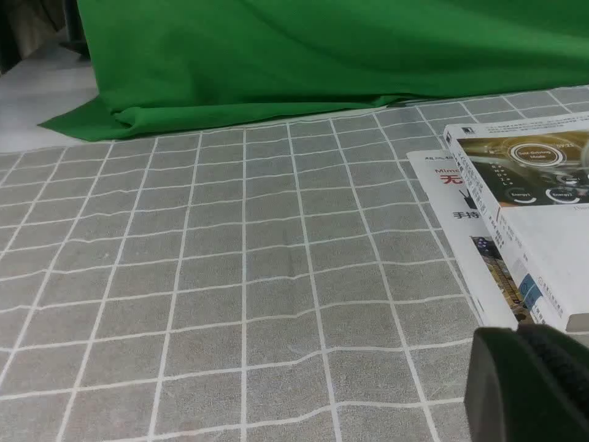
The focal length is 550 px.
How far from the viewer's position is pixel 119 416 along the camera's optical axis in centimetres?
30.2

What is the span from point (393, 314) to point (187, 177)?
0.27 m

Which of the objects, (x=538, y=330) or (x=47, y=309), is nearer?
(x=538, y=330)

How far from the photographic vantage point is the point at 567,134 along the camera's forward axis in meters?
0.42

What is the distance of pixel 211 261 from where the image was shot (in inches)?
16.22

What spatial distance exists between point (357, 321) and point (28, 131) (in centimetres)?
50.5

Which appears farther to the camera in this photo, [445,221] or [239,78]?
[239,78]

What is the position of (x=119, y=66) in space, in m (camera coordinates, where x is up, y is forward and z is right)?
(0.170, 0.619, -0.192)

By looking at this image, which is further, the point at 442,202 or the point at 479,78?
the point at 479,78

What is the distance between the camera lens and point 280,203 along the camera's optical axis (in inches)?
18.51

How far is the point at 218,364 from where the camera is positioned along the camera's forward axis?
0.33m

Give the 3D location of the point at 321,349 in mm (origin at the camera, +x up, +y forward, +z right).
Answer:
(-76, 326, 16)

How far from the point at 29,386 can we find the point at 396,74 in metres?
0.47

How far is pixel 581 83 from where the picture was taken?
0.61 metres

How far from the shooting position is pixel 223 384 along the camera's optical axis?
312 mm

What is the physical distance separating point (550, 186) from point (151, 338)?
278 mm

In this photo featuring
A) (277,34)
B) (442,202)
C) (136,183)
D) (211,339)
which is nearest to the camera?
(211,339)

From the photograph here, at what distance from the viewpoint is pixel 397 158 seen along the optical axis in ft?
1.69

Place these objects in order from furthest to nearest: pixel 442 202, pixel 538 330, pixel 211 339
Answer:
pixel 442 202, pixel 211 339, pixel 538 330

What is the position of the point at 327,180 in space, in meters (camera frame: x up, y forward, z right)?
(0.036, 0.493, 0.030)

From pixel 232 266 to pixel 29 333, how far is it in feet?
0.46

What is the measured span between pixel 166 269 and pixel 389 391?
0.633 feet

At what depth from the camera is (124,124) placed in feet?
2.10
